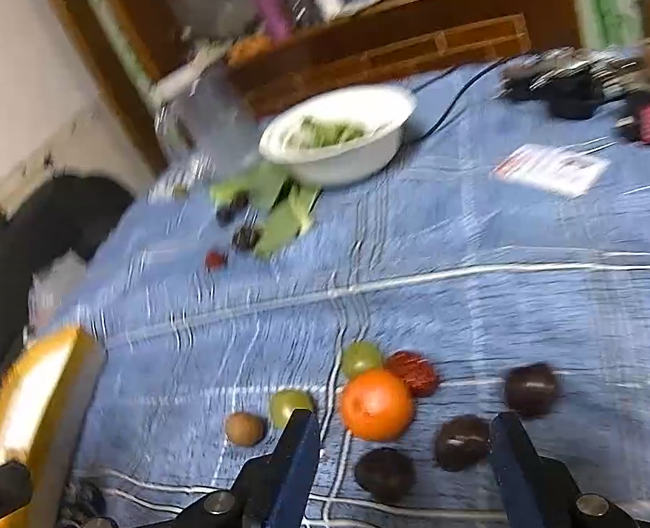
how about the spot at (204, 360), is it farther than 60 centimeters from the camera no
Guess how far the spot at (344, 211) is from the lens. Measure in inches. 14.8 inches
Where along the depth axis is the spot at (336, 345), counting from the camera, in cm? 26.5 centimeters
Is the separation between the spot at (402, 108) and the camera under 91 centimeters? yes
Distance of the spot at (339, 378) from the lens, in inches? 9.6 inches
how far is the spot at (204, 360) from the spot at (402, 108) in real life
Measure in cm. 29.0 centimeters
